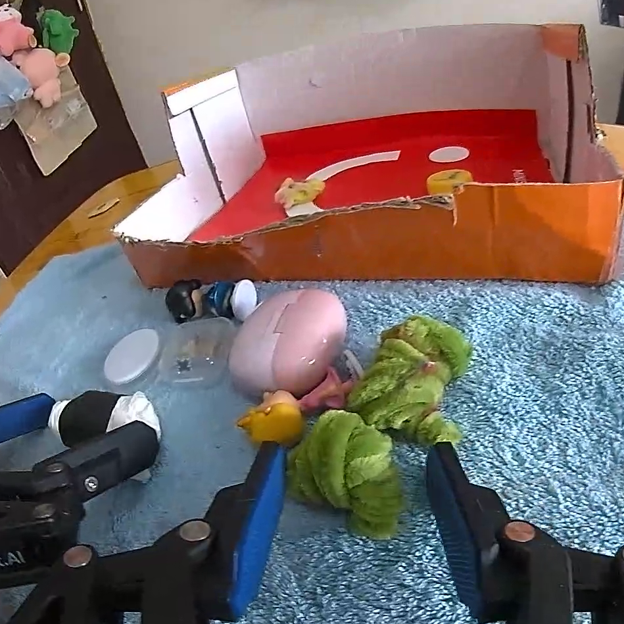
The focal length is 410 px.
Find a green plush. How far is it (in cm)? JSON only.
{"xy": [340, 465], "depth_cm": 11.1}
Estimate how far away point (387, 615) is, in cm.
9.7
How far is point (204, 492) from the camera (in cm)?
13.8
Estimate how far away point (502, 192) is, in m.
0.134
